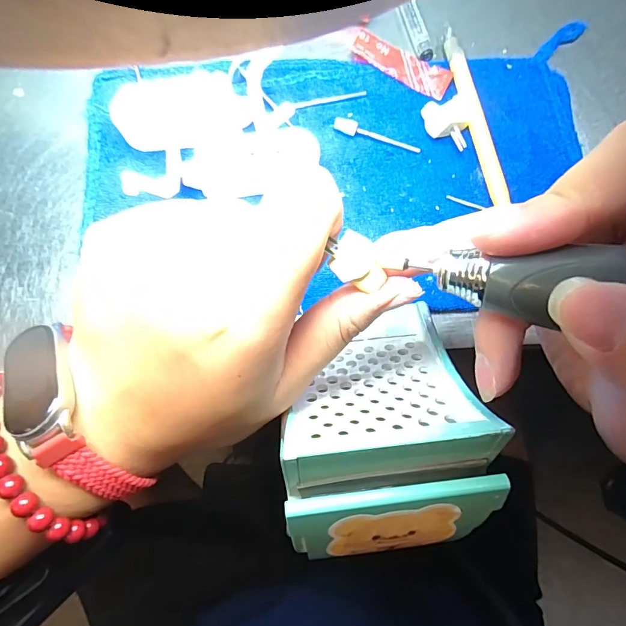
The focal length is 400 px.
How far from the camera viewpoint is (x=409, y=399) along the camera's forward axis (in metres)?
0.158

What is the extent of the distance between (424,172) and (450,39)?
0.081m

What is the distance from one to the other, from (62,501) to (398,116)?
0.791 ft

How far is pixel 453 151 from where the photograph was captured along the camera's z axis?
0.220m

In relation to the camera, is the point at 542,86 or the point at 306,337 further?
the point at 542,86

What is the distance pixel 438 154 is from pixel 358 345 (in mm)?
117

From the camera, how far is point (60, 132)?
0.223 m

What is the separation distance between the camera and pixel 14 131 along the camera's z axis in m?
0.220

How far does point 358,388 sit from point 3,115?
244 millimetres

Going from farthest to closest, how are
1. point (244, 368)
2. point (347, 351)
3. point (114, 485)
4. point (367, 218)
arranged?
point (367, 218)
point (347, 351)
point (114, 485)
point (244, 368)

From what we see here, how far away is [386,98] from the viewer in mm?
229

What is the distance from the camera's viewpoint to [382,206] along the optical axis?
0.216 meters

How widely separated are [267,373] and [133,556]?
37.4 cm

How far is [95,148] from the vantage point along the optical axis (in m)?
0.214

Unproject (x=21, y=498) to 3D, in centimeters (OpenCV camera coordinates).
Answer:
(-9.9, 6.3, 13.6)

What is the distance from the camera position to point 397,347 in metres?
0.189

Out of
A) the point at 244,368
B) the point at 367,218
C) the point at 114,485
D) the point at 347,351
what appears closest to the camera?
the point at 244,368

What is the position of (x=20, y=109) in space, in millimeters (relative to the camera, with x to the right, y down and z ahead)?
(-164, -114, 225)

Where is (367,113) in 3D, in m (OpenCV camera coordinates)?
(0.031, -0.113, 0.227)

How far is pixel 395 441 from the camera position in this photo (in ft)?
0.453

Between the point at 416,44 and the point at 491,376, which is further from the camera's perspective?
the point at 416,44

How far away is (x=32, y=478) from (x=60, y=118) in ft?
0.634

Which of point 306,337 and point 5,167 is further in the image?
point 5,167
